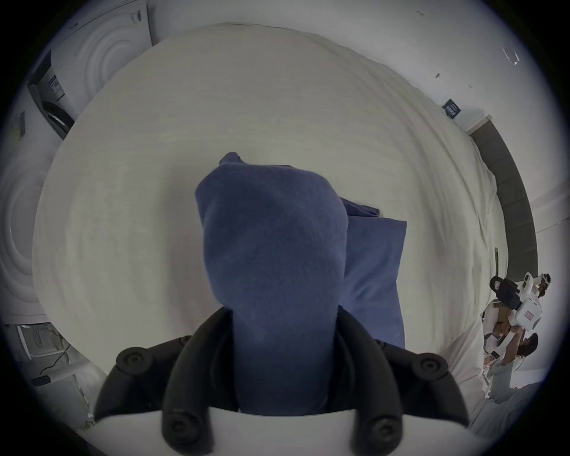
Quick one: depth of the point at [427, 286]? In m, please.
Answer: 0.20m
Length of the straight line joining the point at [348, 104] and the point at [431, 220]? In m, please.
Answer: 0.26m
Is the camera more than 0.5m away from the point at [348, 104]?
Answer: nope
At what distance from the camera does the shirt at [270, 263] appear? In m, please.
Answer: 0.07m
